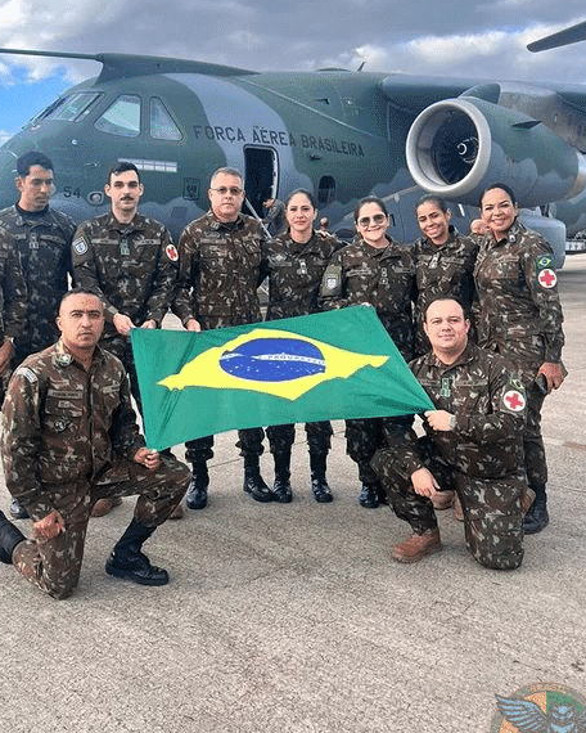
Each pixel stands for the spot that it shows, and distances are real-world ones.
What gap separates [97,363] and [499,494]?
1.96m

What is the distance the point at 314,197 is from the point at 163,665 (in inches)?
430

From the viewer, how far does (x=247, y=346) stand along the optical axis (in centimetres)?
429

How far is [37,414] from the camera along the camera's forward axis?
340cm

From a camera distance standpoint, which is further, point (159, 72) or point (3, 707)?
point (159, 72)

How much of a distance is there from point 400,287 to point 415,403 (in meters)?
1.13

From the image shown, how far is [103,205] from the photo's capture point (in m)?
10.4

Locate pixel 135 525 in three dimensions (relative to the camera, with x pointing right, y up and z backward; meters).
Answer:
(-0.72, -0.72, -3.62)

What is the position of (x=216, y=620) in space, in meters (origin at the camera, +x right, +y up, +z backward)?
(-0.31, -1.01, -3.22)

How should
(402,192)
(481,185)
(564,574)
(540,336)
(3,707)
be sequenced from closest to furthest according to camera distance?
(3,707) < (564,574) < (540,336) < (481,185) < (402,192)

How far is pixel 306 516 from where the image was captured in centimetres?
447

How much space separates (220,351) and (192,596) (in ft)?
4.33

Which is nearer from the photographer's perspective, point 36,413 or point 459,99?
point 36,413

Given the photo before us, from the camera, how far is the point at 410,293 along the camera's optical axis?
15.8ft

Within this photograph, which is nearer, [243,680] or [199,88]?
[243,680]

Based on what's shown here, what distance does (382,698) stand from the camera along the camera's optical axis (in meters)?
2.70

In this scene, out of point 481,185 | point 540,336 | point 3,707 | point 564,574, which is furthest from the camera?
point 481,185

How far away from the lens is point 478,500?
3.80 metres

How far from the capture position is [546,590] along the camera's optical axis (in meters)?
3.55

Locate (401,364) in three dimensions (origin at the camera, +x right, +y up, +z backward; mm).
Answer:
(549, 13, -4063)

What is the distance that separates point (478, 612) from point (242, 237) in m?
2.52

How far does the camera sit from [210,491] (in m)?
4.89

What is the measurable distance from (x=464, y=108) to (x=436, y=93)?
8.62 ft
